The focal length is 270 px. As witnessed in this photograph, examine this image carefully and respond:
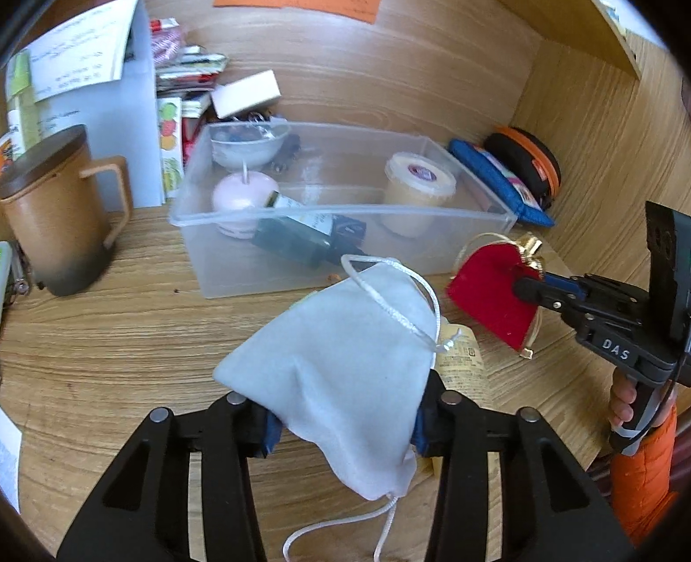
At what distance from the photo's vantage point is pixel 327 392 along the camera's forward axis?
3.34 inches

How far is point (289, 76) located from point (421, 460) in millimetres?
415

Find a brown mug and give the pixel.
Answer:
(58,212)

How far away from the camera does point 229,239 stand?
14.0cm

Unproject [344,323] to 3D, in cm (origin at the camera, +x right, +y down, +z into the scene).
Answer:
(0.0, 1.7, 10.5)

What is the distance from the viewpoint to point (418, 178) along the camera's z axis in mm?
222

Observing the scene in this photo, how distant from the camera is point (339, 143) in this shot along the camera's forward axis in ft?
0.873

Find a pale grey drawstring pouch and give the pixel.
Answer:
(345, 363)

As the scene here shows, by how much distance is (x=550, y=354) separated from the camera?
0.208m

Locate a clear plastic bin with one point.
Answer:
(345, 212)

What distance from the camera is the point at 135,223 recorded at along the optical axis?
20.4 cm

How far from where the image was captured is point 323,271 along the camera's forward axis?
191mm

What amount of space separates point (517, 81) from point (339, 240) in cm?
49.1

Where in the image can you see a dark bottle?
(300, 239)

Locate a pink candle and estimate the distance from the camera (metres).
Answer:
(243, 196), 0.195 metres

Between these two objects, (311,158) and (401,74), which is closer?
(311,158)

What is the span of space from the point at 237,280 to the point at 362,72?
32.5 cm

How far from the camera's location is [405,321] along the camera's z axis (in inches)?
4.17

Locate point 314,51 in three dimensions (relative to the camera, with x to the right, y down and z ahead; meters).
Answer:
(-0.040, -0.293, 0.254)

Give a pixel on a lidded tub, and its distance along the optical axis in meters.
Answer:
[418, 191], 0.215 meters

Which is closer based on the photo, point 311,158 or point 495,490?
point 495,490

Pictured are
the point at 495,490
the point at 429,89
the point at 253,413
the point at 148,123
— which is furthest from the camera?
the point at 429,89

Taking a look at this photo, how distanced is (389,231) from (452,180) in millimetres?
116
